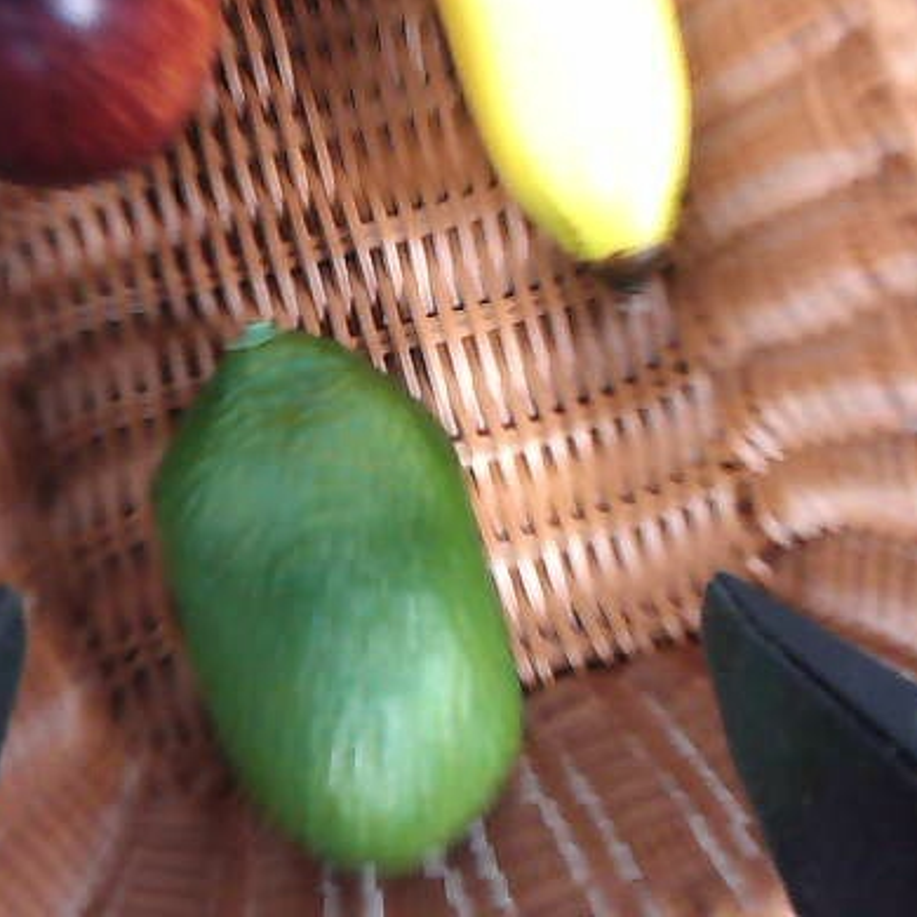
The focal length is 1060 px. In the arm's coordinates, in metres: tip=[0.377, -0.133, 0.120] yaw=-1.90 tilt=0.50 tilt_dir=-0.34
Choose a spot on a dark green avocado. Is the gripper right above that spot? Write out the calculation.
Dark green avocado: pixel (339, 600)
Spot straight below the gripper: (374, 589)
Offset right in the picture: about -0.006 m
Offset up in the picture: about -0.002 m
Picture right, in the arm's axes = (cos(yaw), sin(yaw)) = (cos(-1.90), sin(-1.90)) = (-0.323, -0.946)
Picture up, in the arm's axes = (-sin(yaw), cos(yaw)) = (0.946, -0.323)
Move = offset right * picture right + offset up * picture up = -0.006 * (-0.323, -0.946) + (-0.002) * (0.946, -0.323) = (0.000, 0.006) m
Goal = tip + move = (0.377, -0.133) + (0.000, 0.006) = (0.377, -0.127) m
Length of the move = sqrt(0.000^2 + 0.006^2) = 0.006 m
Lined up (within 0.02 m)? 0.006 < 0.02, so yes
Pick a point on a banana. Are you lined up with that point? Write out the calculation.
Banana: pixel (544, 1)
Spot straight below the gripper: (374, 589)
Offset right in the picture: about 0.030 m
Offset up in the picture: about 0.098 m
Picture right, in the arm's axes = (cos(yaw), sin(yaw)) = (cos(-1.90), sin(-1.90)) = (-0.323, -0.946)
Picture up, in the arm's axes = (-sin(yaw), cos(yaw)) = (0.946, -0.323)
Move = offset right * picture right + offset up * picture up = 0.030 * (-0.323, -0.946) + 0.098 * (0.946, -0.323) = (0.083, -0.060) m
Goal = tip + move = (0.377, -0.133) + (0.083, -0.060) = (0.460, -0.193) m
Length of the move = sqrt(0.083^2 + (-0.060)^2) = 0.102 m
Lined up (within 0.02 m)? 0.102 >= 0.02, so no
